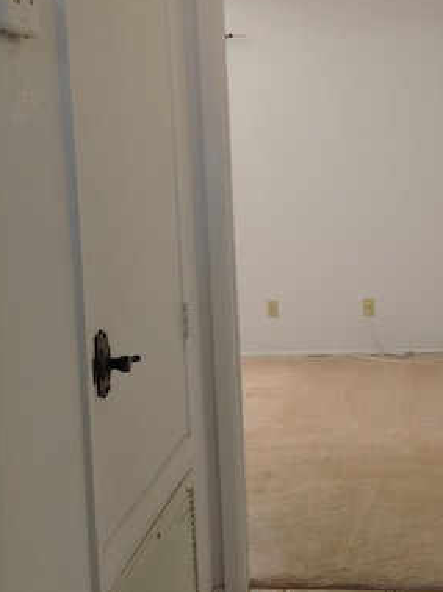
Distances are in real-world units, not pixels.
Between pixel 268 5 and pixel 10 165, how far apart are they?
461 centimetres

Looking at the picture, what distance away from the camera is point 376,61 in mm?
5597

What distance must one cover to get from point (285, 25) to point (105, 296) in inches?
167

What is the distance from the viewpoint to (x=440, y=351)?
576 centimetres

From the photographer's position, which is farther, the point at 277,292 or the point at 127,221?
the point at 277,292

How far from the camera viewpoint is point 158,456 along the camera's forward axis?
2.20 m

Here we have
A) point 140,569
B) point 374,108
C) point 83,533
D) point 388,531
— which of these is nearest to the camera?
point 83,533

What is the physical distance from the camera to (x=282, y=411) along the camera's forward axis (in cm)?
474

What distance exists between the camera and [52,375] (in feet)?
5.13

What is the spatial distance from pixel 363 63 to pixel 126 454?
13.8 feet

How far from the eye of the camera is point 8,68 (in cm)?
141

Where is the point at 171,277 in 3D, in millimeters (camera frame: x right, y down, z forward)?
(-128, -48, 2378)

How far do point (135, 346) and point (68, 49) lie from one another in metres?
0.68

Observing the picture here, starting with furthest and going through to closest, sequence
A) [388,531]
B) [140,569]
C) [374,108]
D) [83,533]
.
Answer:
1. [374,108]
2. [388,531]
3. [140,569]
4. [83,533]

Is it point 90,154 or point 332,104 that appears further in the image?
point 332,104

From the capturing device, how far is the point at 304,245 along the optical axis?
5842 mm

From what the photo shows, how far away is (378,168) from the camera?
18.7 feet

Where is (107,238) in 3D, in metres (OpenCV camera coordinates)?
(-0.23, -0.12, 1.85)

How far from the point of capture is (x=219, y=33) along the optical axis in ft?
8.73

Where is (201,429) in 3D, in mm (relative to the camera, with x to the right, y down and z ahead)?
(-57, 383, 2667)

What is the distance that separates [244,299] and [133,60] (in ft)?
13.0

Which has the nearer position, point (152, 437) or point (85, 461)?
point (85, 461)

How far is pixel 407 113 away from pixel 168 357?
12.3 ft
